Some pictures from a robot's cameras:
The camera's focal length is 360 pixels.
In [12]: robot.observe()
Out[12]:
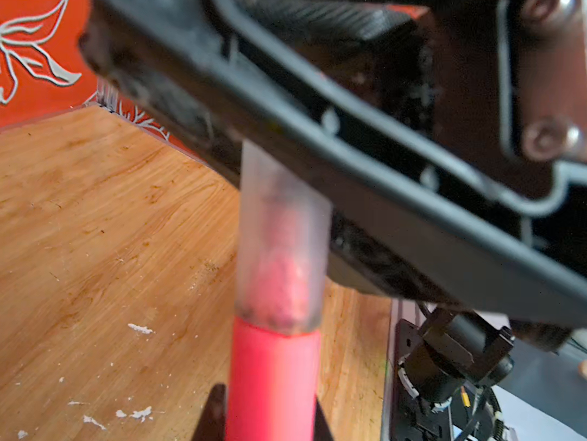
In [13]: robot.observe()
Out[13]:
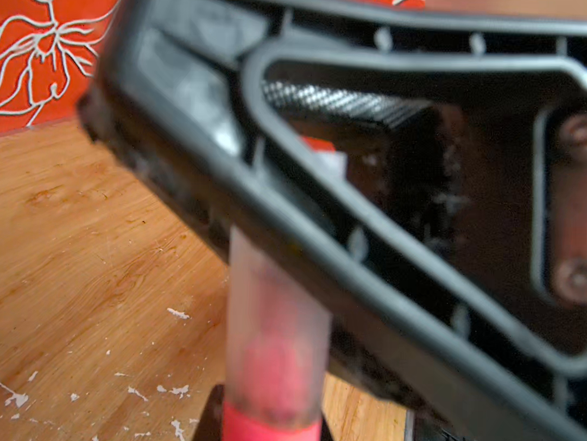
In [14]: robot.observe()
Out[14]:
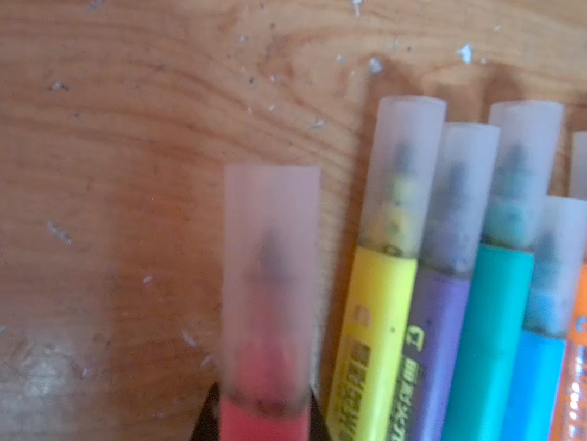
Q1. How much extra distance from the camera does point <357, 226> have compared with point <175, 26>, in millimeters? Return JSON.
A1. {"answer_mm": 23}

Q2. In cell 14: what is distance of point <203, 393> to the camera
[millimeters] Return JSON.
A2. {"answer_mm": 98}

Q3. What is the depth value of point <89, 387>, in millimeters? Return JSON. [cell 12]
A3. {"answer_mm": 348}

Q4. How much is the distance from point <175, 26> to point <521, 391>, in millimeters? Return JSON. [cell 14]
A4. {"answer_mm": 129}

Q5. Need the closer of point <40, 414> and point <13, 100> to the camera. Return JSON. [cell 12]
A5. {"answer": "point <40, 414>"}

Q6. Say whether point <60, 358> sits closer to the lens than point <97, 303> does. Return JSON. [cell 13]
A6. {"answer": true}

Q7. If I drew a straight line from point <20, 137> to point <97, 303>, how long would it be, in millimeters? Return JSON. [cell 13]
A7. {"answer_mm": 350}

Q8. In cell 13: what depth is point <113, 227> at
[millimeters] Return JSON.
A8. {"answer_mm": 501}

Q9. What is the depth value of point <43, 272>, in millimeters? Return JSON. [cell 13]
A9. {"answer_mm": 403}

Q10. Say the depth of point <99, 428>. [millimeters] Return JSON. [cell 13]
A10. {"answer_mm": 323}

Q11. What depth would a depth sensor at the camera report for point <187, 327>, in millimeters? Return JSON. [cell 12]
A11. {"answer_mm": 443}

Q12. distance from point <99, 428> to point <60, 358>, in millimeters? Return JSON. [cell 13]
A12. {"answer_mm": 77}

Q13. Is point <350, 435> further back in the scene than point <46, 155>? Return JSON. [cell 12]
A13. {"answer": false}

